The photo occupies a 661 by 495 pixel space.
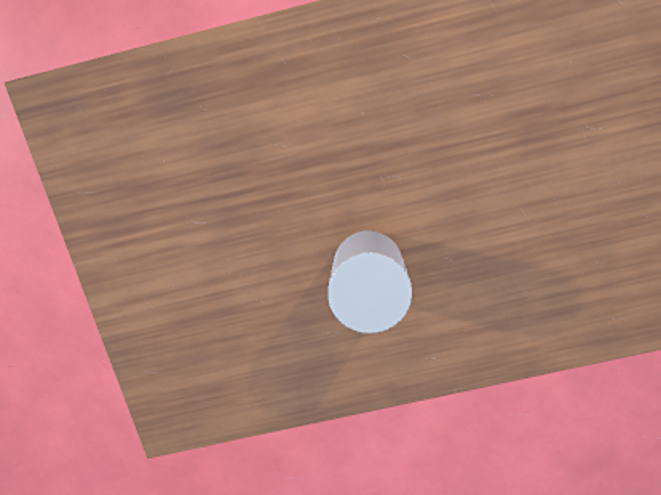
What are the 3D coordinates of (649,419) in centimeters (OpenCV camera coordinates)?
(27.6, 14.8, 42.2)

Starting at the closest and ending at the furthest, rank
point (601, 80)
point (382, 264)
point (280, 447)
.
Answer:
point (382, 264)
point (601, 80)
point (280, 447)

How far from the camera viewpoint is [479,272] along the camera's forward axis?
0.403 meters

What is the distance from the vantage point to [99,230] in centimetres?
41.3

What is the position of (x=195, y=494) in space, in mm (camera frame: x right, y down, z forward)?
(-121, 223, 462)

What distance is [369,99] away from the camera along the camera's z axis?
0.380m

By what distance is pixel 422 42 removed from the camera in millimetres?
369

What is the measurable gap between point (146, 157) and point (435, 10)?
0.240 m

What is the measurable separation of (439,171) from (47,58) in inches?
11.85

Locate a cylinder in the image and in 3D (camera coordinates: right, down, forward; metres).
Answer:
(369, 283), at (0.026, 0.023, 0.329)

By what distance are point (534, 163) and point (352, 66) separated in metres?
0.155

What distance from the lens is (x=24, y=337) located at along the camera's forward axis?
0.437 m

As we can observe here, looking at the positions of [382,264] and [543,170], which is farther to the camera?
[543,170]

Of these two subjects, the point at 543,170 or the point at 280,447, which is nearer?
the point at 543,170

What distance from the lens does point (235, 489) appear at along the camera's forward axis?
45.9 centimetres

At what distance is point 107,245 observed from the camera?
1.363ft

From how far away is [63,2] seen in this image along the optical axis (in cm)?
37.9

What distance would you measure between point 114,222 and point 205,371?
0.463ft
